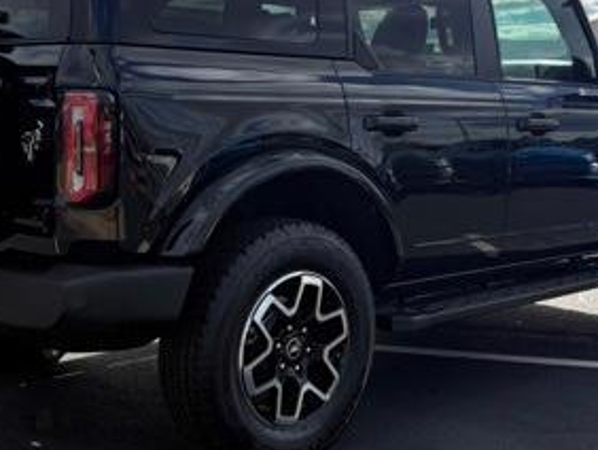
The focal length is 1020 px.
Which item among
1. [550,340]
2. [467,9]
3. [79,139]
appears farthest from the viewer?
[550,340]

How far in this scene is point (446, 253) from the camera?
435 cm

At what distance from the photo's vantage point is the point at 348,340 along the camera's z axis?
3.78m

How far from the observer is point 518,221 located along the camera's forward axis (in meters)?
4.65

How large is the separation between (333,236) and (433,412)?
3.62 feet

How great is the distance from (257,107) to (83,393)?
5.73 ft

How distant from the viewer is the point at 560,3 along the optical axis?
517 cm

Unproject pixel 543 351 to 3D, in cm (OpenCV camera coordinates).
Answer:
(127, 66, 545)

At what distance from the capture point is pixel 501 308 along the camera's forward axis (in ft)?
14.9

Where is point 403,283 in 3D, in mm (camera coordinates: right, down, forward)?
(431, 239, 4268)

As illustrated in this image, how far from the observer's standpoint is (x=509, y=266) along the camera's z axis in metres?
4.74

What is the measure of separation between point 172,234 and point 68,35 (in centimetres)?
73

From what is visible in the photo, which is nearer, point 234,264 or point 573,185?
point 234,264

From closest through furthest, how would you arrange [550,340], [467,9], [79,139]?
1. [79,139]
2. [467,9]
3. [550,340]

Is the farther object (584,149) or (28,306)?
(584,149)

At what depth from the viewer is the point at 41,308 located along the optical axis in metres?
3.11

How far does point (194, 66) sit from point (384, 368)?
88.5 inches

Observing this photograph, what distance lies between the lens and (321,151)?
3661 millimetres

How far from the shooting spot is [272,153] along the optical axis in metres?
3.50

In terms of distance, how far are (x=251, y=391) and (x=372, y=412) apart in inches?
40.5

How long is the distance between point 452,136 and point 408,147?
0.30 metres

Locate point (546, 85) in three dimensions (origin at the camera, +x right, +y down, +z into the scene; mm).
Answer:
(1158, -656, 4851)

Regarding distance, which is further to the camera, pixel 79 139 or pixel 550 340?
pixel 550 340
